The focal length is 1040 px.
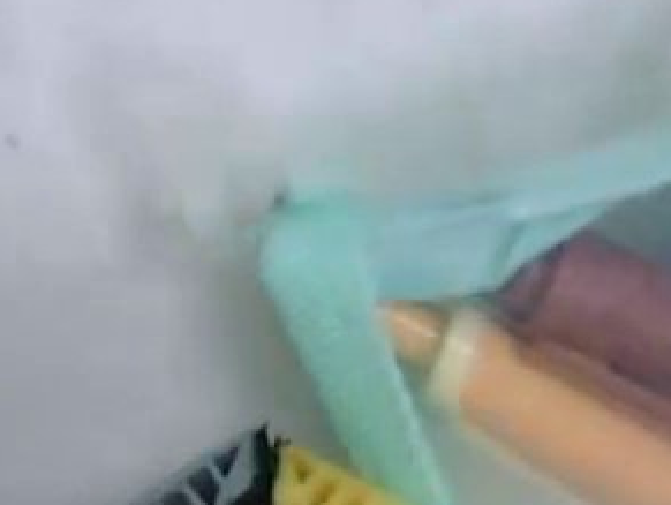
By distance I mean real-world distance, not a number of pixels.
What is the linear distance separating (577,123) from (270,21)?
4.0cm

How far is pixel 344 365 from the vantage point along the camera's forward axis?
129 millimetres

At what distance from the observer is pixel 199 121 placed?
0.131m

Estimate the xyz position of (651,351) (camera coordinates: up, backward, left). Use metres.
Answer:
(-0.013, -0.133, -0.041)

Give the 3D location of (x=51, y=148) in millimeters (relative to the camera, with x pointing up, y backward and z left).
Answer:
(13, -130, 35)

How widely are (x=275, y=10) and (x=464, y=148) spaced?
0.095 ft

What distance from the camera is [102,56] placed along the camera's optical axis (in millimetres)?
128

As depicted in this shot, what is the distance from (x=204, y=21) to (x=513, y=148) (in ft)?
0.135

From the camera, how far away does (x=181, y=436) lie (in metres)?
0.141

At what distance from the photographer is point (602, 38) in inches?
5.05

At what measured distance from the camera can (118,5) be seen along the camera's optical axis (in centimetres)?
12.7

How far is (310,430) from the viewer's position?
0.466 feet

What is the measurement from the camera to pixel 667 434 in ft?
0.445

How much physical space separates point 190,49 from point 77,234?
1.08 inches

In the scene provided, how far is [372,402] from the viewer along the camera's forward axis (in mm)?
129

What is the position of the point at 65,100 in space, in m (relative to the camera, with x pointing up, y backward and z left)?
(0.019, -0.129, 0.033)

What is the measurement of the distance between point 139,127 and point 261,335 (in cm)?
3.1

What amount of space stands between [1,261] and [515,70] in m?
0.069
